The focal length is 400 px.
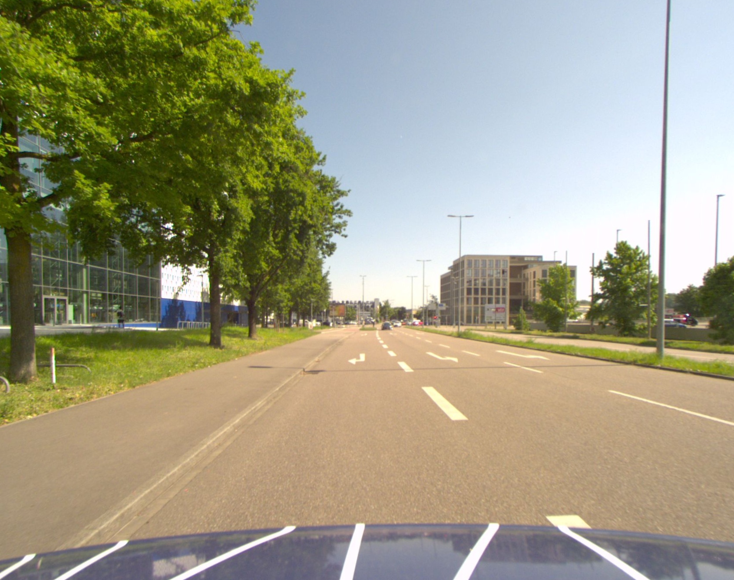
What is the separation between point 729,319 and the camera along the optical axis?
29.3m

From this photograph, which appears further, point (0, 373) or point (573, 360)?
point (573, 360)

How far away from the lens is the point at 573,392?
8.73 metres

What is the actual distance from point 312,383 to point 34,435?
6.37 metres

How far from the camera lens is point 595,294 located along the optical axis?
44.0m

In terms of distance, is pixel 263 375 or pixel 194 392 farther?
pixel 263 375

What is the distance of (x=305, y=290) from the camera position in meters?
53.8

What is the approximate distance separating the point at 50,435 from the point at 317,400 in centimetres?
460

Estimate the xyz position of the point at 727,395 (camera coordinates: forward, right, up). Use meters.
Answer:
(8.15, 7.47, -2.20)

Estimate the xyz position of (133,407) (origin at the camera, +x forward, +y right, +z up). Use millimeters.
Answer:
(7001, -4281, -2168)

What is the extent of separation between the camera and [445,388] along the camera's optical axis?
9614 mm

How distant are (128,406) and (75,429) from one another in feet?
4.85

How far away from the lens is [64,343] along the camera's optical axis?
14.8 meters

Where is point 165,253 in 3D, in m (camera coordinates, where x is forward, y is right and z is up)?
(21.79, -11.10, 1.94)

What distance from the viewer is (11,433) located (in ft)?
17.4

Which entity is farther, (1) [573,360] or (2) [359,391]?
(1) [573,360]

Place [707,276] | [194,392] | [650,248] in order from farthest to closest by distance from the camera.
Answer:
1. [650,248]
2. [707,276]
3. [194,392]

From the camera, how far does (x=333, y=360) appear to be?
1737 centimetres

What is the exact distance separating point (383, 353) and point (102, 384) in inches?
548

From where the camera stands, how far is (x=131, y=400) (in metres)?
7.64

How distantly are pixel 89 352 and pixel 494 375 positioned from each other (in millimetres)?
14400

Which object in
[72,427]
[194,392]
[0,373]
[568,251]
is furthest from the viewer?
[568,251]

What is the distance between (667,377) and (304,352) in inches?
595
